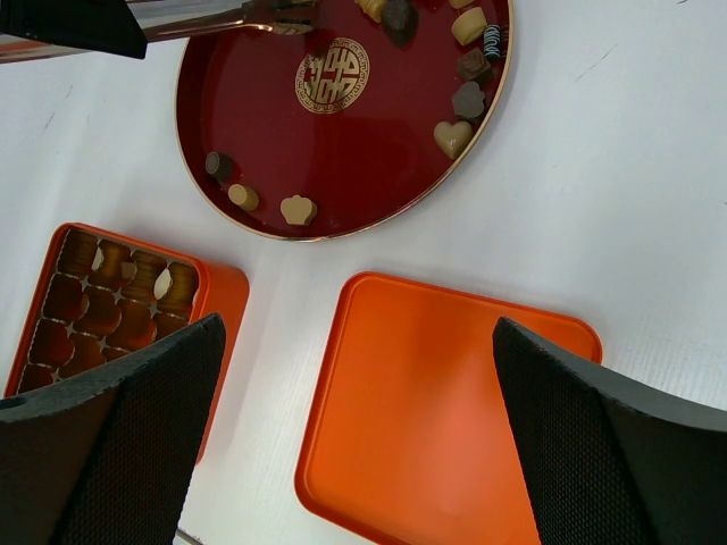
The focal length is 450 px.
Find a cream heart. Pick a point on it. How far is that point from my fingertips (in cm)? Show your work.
Where the fingertips would meet: pixel (356, 325), depth ≈ 14.9 cm
Cream heart: pixel (453, 139), depth ≈ 32.5 cm
Forward = object depth - fingertip depth = 32.5 - 14.9 = 17.6 cm
Right of the fingertips ≈ 6.8 cm
Down from the fingertips ≈ -11.5 cm
Straight-line distance = √(forward² + right² + down²) = √(17.6² + 6.8² + (-11.5)²) = 22.1 cm
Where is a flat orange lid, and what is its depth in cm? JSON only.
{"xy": [443, 397], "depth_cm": 31.5}
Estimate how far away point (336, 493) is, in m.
0.33
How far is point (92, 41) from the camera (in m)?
0.23
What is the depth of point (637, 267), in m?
0.28
